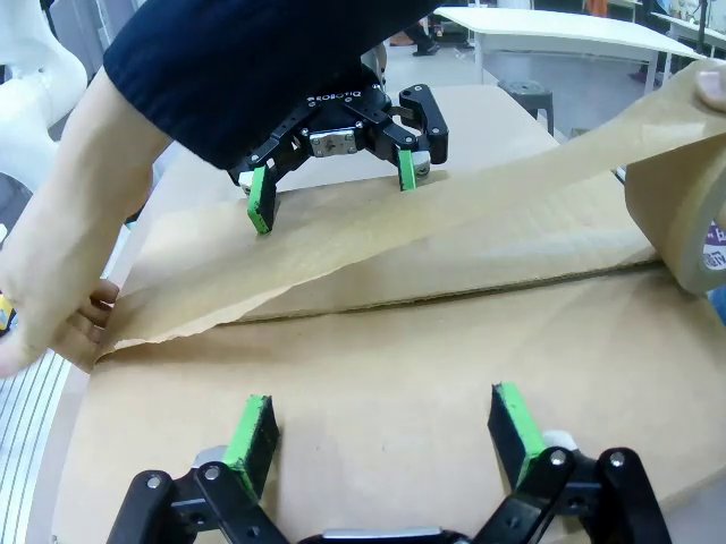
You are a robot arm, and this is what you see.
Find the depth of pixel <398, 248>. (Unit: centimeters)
Roughly 22.7 centimeters.
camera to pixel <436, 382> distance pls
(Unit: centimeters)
Roughly 16.8 centimeters.
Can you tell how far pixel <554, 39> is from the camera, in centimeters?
Roughly 114.3 centimeters.
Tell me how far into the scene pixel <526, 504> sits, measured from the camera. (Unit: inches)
Roughly 3.0 inches.
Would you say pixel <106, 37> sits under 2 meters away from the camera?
No.
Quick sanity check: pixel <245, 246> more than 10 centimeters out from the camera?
Yes.
